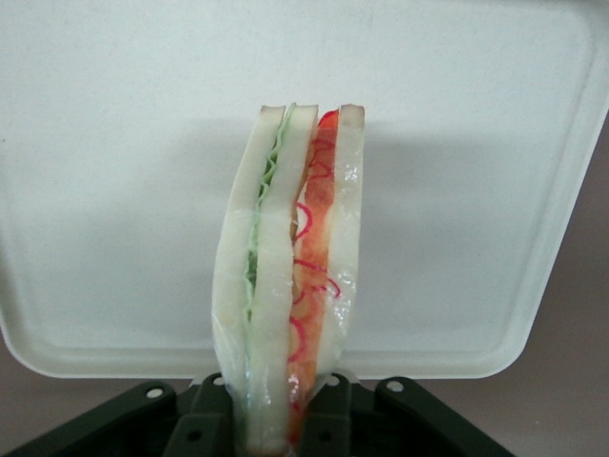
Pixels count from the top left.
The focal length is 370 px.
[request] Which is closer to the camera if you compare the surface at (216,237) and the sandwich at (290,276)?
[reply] Going with the sandwich at (290,276).
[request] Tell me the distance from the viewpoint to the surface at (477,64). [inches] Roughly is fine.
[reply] The depth is 8 in.
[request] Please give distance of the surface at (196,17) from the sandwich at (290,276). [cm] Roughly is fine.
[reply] I'd say 16 cm.
